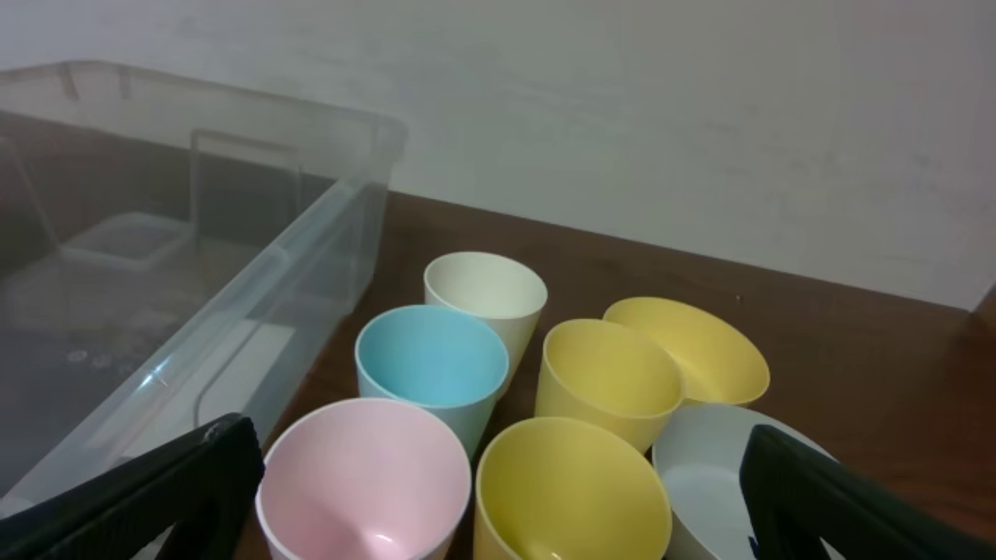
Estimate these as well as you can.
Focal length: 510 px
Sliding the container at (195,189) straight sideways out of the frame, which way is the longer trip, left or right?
right
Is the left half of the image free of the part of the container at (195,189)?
no
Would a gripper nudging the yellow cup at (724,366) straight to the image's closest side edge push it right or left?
right
